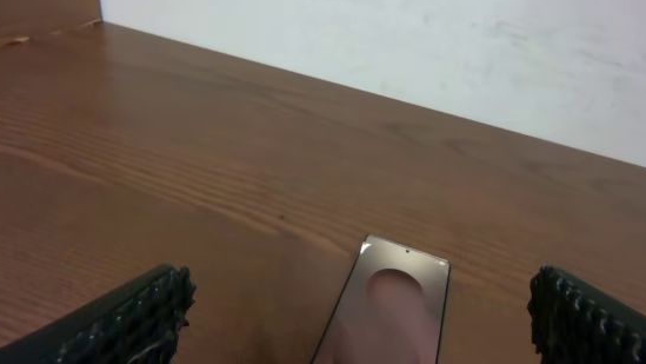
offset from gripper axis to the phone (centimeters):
1.6 to the right; 15.7 down
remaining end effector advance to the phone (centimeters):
11.5
